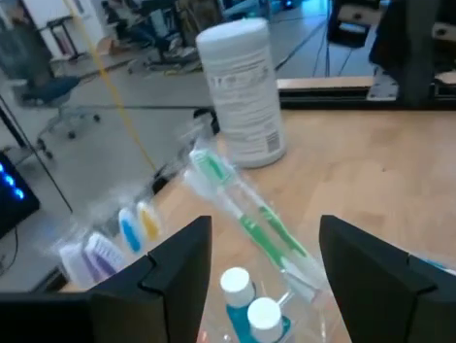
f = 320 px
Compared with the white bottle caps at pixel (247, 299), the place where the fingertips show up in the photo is higher.
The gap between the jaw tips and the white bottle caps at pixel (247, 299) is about 146 millimeters.
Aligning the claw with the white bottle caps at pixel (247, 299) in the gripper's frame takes 1 millimeter left and 114 millimeters down.
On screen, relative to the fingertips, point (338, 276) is lower.
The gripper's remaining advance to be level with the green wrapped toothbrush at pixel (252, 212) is 132 millimeters.
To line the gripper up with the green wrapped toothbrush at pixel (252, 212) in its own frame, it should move 3 millimeters right and 63 millimeters down.
